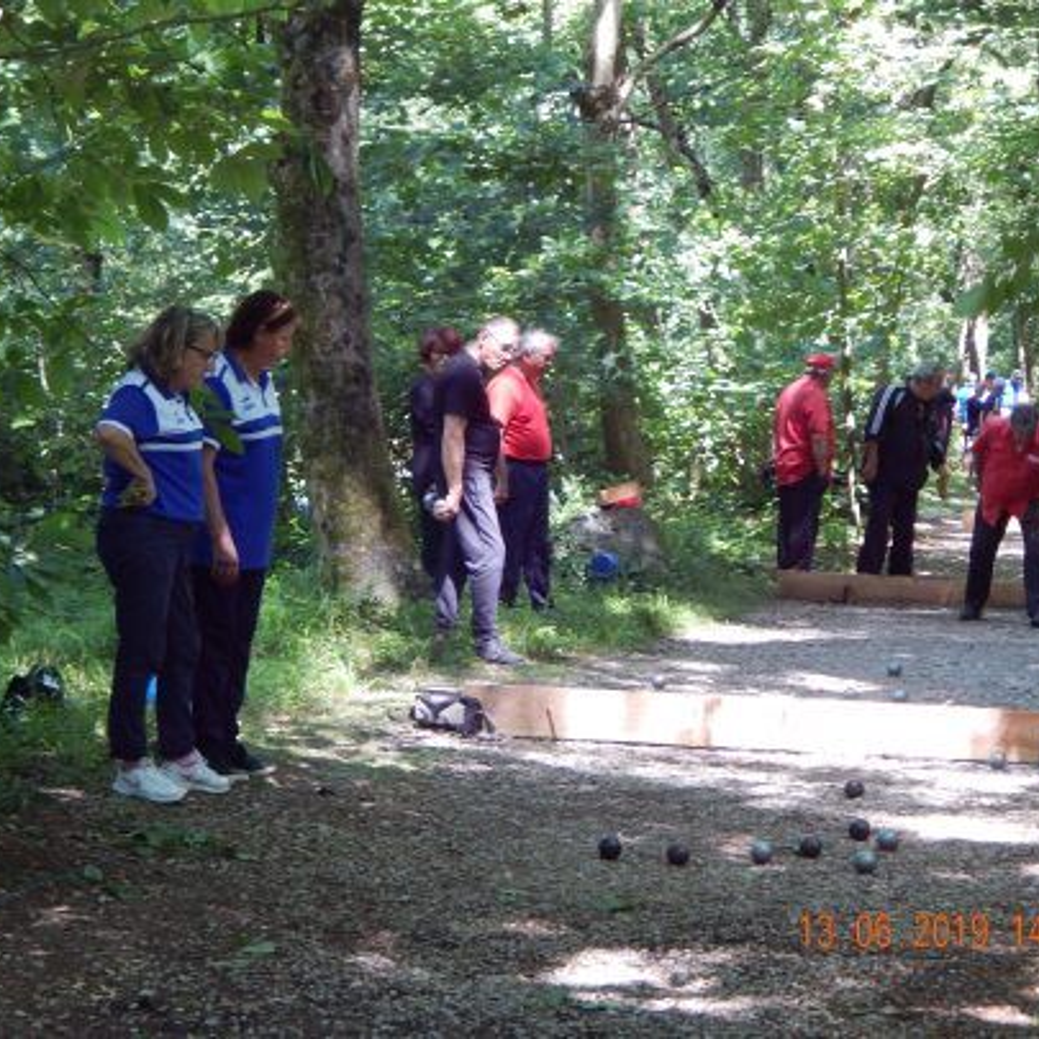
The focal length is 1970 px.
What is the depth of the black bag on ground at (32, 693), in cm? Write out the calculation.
Edge pixels: (0, 704), (64, 687)
Actual span: about 30.5 cm
Span in the image = sqrt((64 - 0)^2 + (704 - 687)^2) = 66 px
Depth = focal length * actual span / span in the image = 1970 * 30.5 / 66 = 910.4 cm
